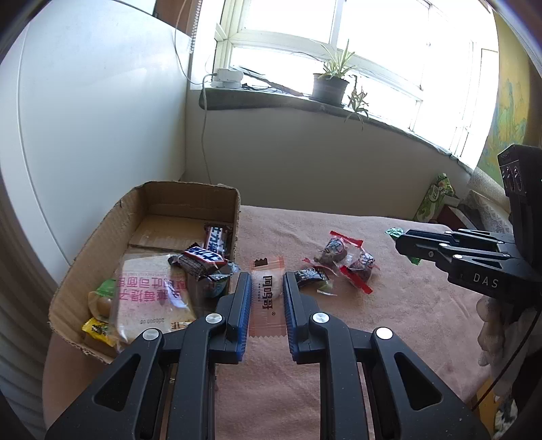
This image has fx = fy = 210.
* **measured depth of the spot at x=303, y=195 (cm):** 82.1
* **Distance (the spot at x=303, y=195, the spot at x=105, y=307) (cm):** 76.3
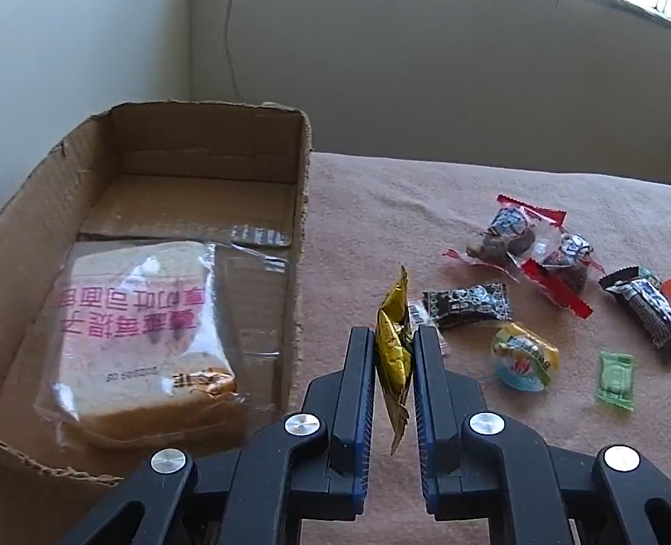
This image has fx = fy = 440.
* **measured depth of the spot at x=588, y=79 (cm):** 69.8
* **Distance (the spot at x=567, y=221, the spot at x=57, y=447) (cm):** 38.7
